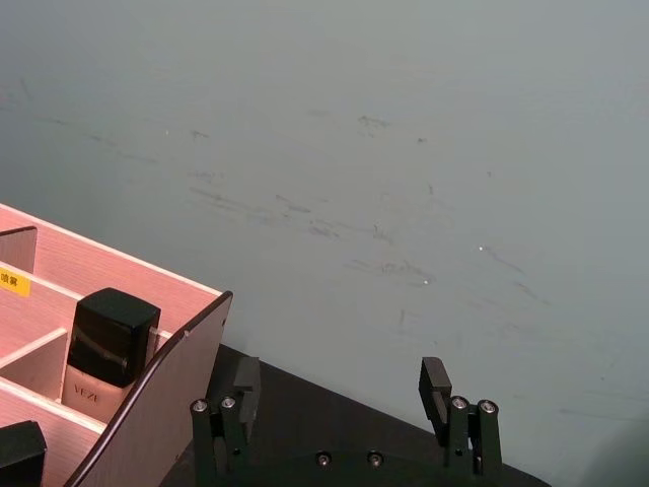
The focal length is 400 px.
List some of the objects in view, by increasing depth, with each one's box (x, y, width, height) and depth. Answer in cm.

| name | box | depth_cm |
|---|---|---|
| bottle with black cap | [62, 288, 98, 135] | 21.0 |
| pink wooden organizer box | [0, 205, 232, 282] | 31.6 |

